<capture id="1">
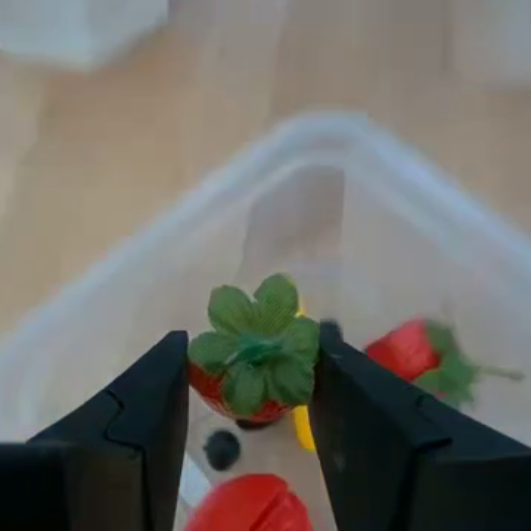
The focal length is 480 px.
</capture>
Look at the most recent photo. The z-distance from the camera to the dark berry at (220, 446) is seven inches.
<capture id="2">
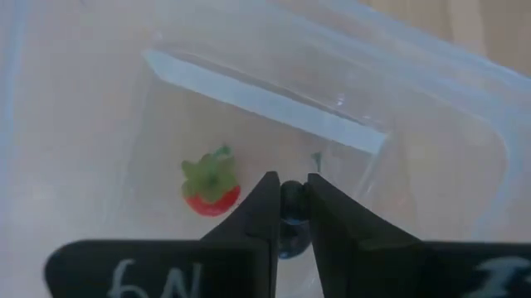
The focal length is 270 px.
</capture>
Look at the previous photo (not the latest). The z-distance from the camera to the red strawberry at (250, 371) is four inches.
